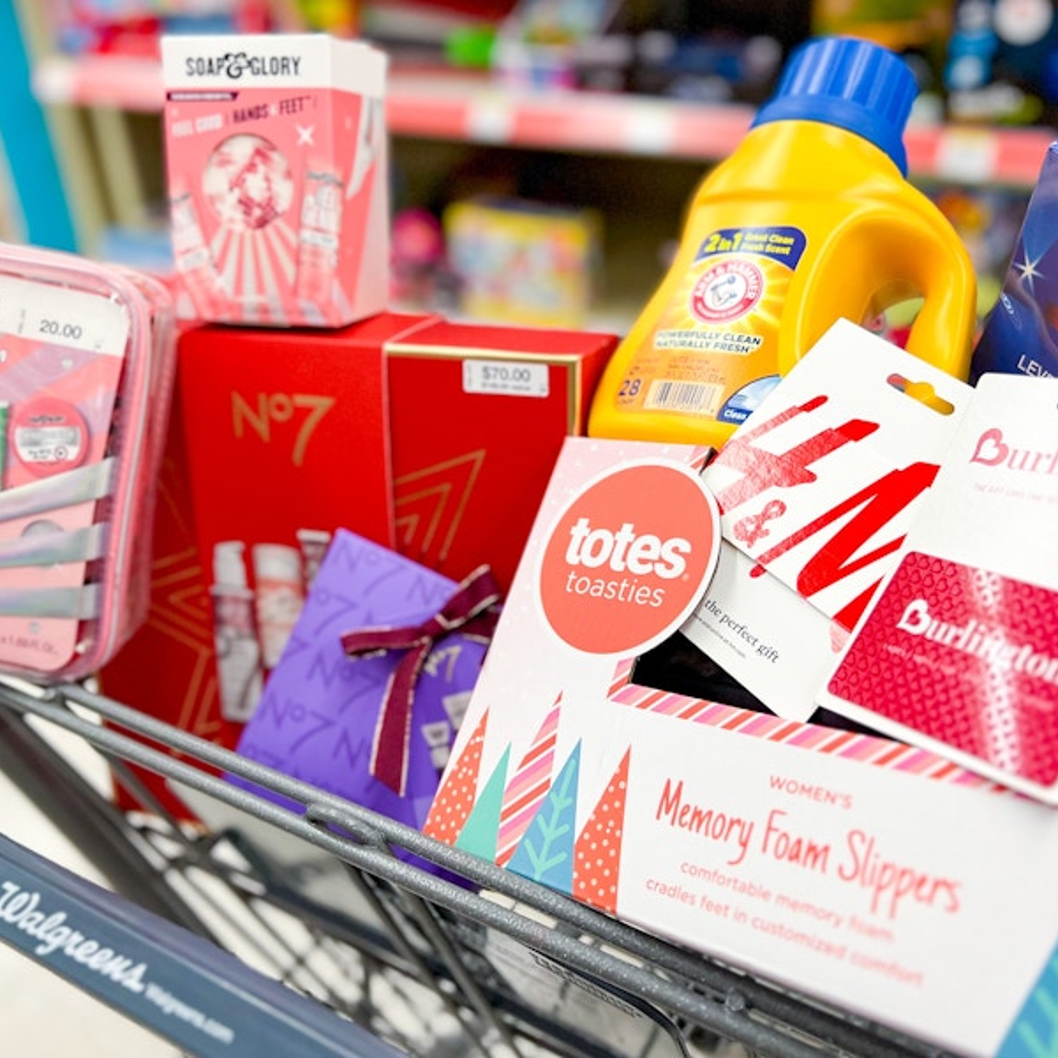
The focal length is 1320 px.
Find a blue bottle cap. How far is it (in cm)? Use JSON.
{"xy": [847, 92], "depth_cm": 58.4}
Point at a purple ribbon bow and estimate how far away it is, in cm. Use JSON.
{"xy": [406, 674], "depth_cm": 60.1}
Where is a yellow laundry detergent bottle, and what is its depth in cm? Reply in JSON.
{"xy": [794, 256], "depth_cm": 56.2}
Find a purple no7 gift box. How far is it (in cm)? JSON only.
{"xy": [357, 685], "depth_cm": 62.2}
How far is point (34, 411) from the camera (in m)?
0.60
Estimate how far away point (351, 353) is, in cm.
62.1
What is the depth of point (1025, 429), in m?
0.47
